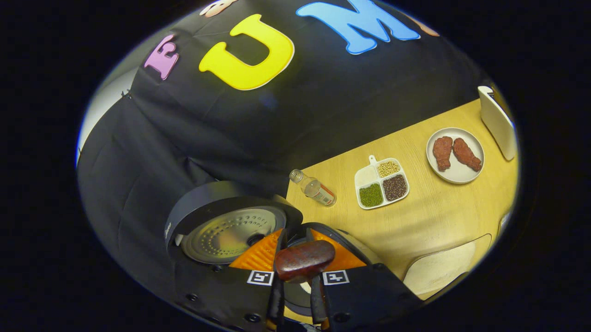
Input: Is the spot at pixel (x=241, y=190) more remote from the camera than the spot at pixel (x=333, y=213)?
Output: No.
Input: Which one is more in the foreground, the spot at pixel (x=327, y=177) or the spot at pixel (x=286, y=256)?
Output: The spot at pixel (x=286, y=256).
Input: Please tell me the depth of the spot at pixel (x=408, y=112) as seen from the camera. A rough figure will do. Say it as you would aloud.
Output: Forty-four centimetres.
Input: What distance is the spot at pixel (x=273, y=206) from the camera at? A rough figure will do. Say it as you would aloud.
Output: Twenty-two centimetres.
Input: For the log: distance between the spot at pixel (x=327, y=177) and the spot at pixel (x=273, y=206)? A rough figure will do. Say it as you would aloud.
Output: Forty-three centimetres.
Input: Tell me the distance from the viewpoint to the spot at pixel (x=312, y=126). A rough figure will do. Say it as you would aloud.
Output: Fifty-seven centimetres.
